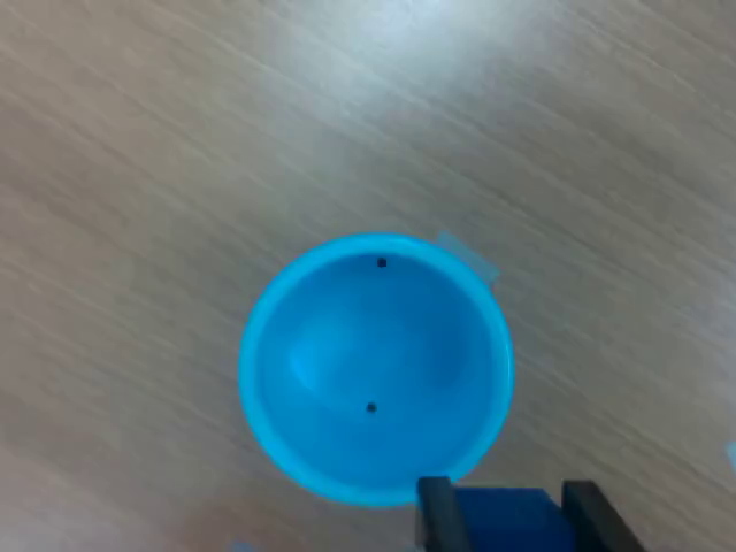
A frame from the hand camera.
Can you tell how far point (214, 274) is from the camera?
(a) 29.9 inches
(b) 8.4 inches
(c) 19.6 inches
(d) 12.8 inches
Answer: (d) 12.8 inches
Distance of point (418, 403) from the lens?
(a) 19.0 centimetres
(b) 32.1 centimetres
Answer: (b) 32.1 centimetres
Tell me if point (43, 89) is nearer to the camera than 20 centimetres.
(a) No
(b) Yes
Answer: (a) No
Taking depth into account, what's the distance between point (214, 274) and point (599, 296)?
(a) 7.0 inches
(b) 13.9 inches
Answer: (a) 7.0 inches
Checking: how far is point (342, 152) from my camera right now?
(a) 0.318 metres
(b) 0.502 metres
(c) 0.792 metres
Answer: (a) 0.318 metres
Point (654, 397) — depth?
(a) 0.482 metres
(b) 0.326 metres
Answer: (b) 0.326 metres
